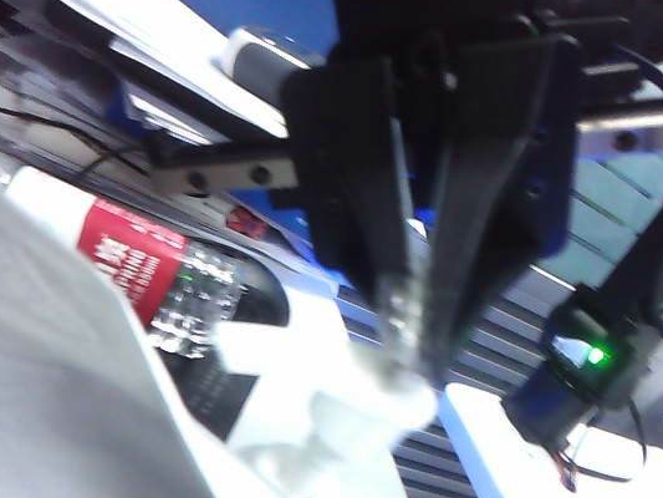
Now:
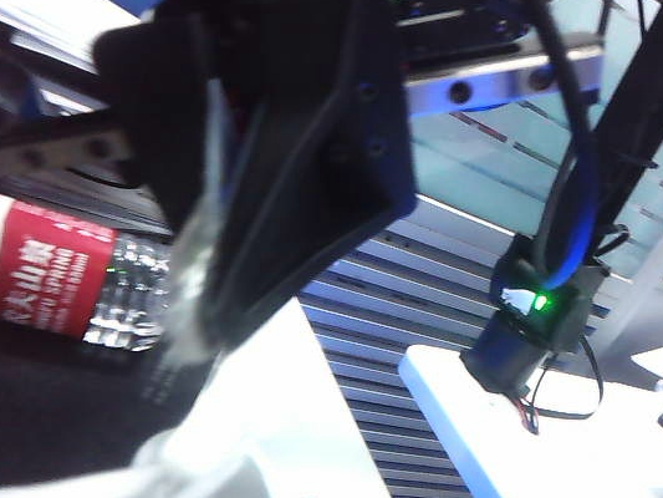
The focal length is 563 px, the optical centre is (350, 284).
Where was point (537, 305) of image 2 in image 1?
[592, 359]
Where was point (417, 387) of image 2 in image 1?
[453, 426]
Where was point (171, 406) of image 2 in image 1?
[216, 417]
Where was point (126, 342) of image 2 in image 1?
[180, 348]
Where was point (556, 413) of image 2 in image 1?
[595, 473]
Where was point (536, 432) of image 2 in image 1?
[574, 490]
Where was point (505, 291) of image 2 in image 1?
[558, 340]
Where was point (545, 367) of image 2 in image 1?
[589, 424]
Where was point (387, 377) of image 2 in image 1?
hidden
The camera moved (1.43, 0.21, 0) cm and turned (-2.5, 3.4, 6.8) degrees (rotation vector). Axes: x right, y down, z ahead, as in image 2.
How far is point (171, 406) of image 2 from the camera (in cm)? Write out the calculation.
In image 1: (216, 417)
Lens distortion: small
With the camera's turn undone = (216, 417) rotated by (2.5, -3.4, -6.8) degrees = (197, 410)
Shift in x = 197 - 171 = 26 px
Pixels from centre = 197 - 350 = -153 px
Depth = (focal length × move right - pixels from centre × move ahead) / shift = (563 × 1.43 - (-153) × 0) / 26 = (805.09 - 0) / 26 = 805.09 / 26 = 31.0 cm
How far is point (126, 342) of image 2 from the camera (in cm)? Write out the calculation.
In image 1: (180, 348)
Lens distortion: small
With the camera's turn undone = (180, 348) rotated by (2.5, -3.4, -6.8) degrees = (151, 346)
Shift in x = 151 - 126 = 25 px
Pixels from centre = 151 - 350 = -199 px
Depth = (focal length × move right - pixels from centre × move ahead) / shift = (563 × 1.43 - (-199) × 0) / 25 = (805.09 - 0) / 25 = 805.09 / 25 = 32.2 cm
